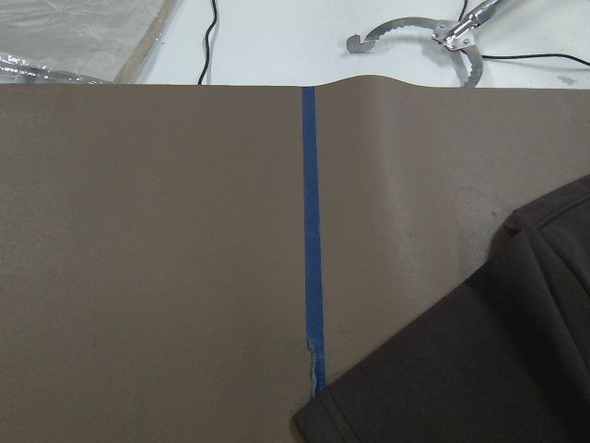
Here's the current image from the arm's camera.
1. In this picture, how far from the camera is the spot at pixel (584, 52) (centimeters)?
approx. 47.4 centimeters
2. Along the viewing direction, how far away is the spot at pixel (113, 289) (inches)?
approx. 8.8 inches
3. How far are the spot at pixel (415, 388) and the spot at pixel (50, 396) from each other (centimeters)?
approx. 16.7 centimeters
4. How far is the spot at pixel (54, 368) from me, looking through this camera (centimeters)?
approx. 20.2 centimeters
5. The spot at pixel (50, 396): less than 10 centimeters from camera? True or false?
false
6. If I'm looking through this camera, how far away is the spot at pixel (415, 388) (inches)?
approx. 7.7 inches
